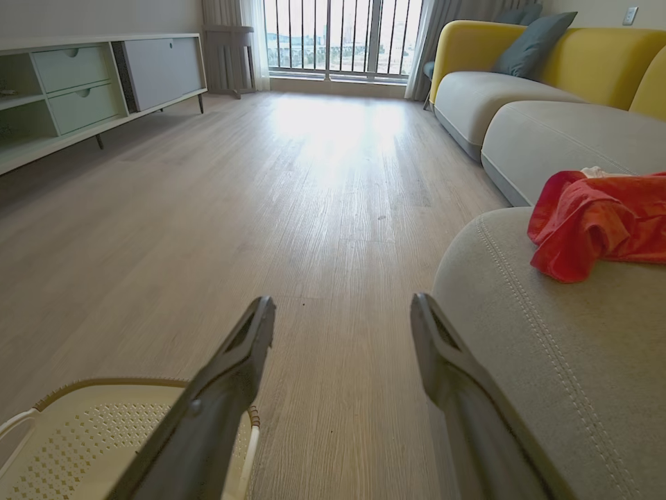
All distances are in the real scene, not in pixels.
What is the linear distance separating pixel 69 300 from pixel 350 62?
3.576m

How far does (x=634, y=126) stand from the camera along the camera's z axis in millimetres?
967

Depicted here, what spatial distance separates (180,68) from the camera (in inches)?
82.34

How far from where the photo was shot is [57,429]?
440 millimetres

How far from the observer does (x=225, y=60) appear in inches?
121.43

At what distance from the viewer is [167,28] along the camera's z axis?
8.317 ft

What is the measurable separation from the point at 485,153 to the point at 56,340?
1.616 m

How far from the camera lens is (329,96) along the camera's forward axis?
131.31 inches

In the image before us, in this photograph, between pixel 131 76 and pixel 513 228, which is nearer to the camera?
pixel 513 228

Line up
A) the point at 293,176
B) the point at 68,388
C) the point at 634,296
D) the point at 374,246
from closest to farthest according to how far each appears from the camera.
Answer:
1. the point at 634,296
2. the point at 68,388
3. the point at 374,246
4. the point at 293,176

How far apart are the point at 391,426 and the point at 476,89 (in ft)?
5.782

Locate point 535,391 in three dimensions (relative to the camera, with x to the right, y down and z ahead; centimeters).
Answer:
(17.1, 11.9, 28.4)

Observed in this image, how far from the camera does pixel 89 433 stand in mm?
461

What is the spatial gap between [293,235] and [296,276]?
0.725 feet

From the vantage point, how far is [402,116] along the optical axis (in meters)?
2.689

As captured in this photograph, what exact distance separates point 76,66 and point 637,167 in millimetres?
1907

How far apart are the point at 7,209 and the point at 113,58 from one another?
819 mm

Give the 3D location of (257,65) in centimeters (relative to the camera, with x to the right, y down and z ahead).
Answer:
(-72.6, -176.5, 327.9)

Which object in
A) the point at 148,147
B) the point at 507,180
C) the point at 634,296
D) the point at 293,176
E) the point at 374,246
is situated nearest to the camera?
the point at 634,296

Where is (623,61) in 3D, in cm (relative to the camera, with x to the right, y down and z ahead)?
(125.2, -81.4, 140.9)

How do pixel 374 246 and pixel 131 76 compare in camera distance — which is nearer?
pixel 374 246

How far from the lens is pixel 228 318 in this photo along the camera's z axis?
2.607ft

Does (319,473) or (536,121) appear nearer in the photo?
(319,473)
